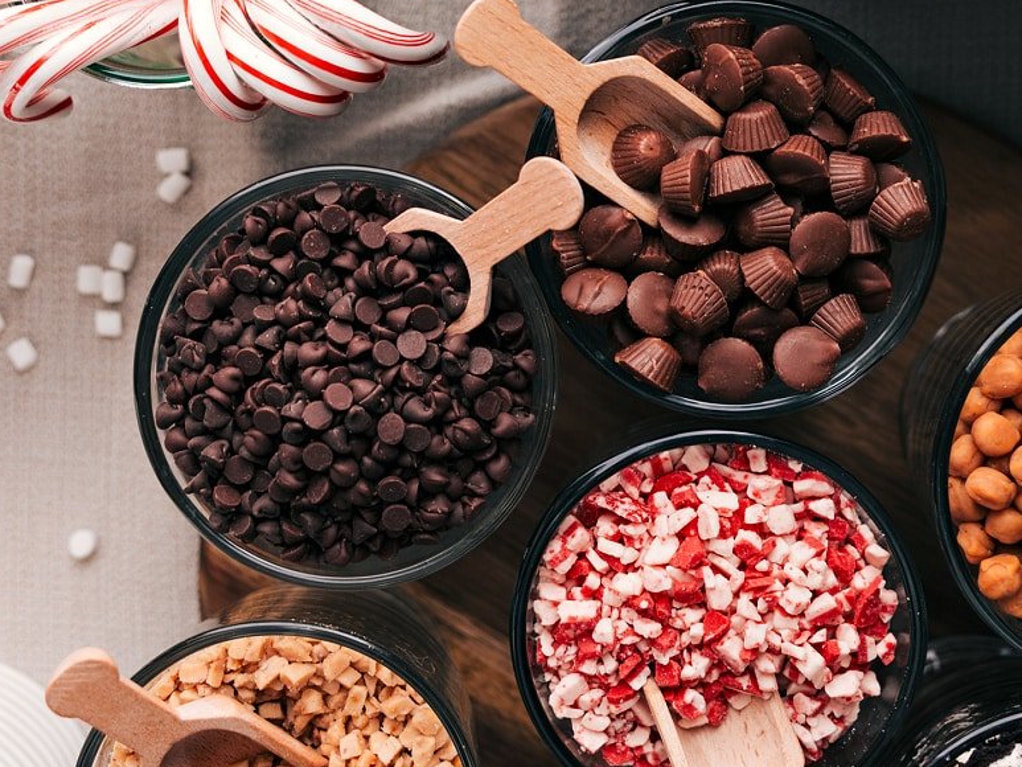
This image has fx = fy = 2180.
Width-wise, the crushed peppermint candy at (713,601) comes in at 8 cm.
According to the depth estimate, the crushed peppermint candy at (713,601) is 46 cm from the camera.
